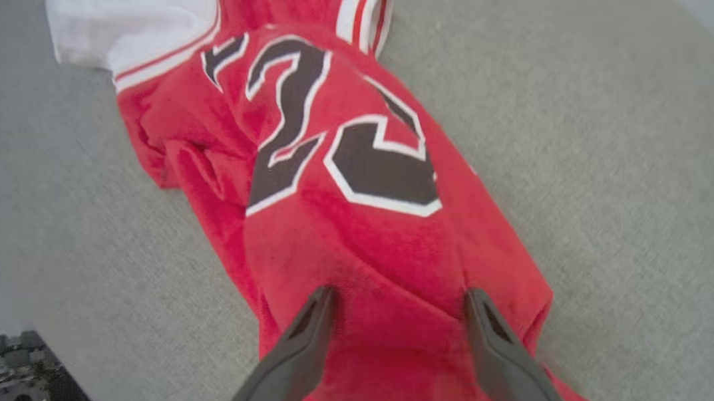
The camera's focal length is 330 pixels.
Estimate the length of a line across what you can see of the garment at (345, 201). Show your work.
Physical size ≈ 12.3 cm
Edge pixels: (226, 267), (451, 144)
Apparent size = √((451 - 226)² + (267 - 144)²) = 256 px
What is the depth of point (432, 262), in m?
0.097
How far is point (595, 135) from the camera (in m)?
0.194
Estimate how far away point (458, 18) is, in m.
0.204
